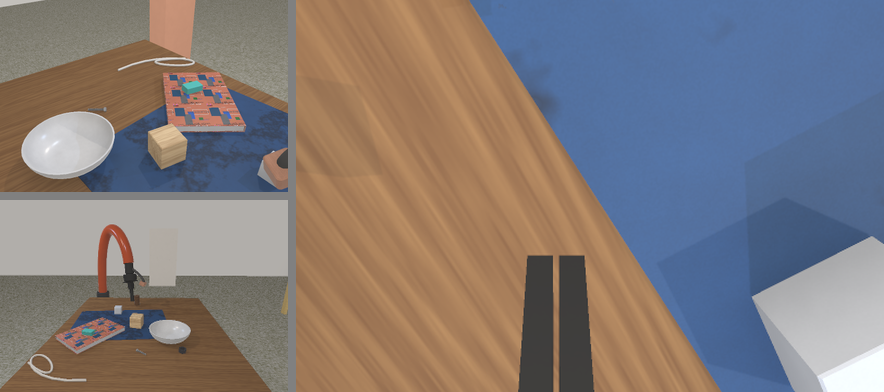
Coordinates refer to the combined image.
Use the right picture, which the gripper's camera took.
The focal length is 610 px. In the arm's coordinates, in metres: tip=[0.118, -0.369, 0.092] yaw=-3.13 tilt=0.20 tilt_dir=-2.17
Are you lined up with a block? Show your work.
Block: at (841, 322)
Going straight down, the gripper lands at: (533, 197)
Gap right in the image ≈ 0.073 m
Gap up in the image ≈ -0.026 m
Image right, in the arm's axes = (cos(yaw), sin(yaw)) = (cos(-3.13), sin(-3.13)) = (-1.000, -0.012)
Image up, in the arm's axes = (-sin(yaw), cos(yaw)) = (0.012, -1.000)
Move = gap right × image right + gap up × image up = 0.073 × (-1.000, -0.012) + (-0.026) × (0.012, -1.000) = (-0.073, 0.025) m
New position = tip + move = (0.118, -0.369) + (-0.073, 0.025) = (0.045, -0.344) m
Distance to move = √((-0.073)² + 0.025²) = 0.077 m
Lined up (within 0.02 m)? 0.077 ≥ 0.02, so no
